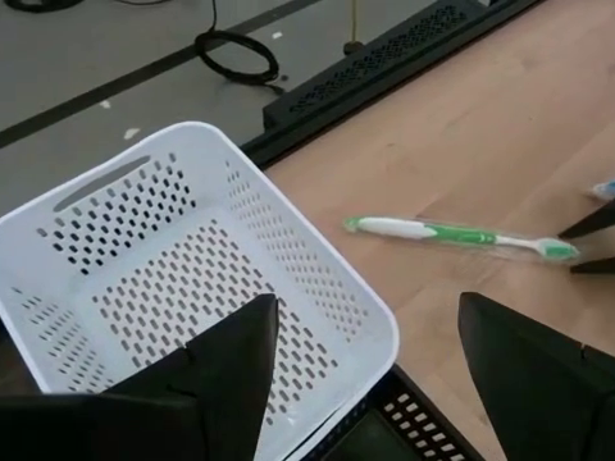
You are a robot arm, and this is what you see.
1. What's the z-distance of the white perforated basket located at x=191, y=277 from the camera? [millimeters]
302 millimeters
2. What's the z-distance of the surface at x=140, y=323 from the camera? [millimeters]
288 millimeters
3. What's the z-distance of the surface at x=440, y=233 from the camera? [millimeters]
324 millimeters
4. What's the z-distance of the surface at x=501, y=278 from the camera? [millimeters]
312 millimeters
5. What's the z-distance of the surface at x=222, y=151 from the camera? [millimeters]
267 millimeters
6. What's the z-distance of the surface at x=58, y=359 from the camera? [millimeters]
217 millimeters
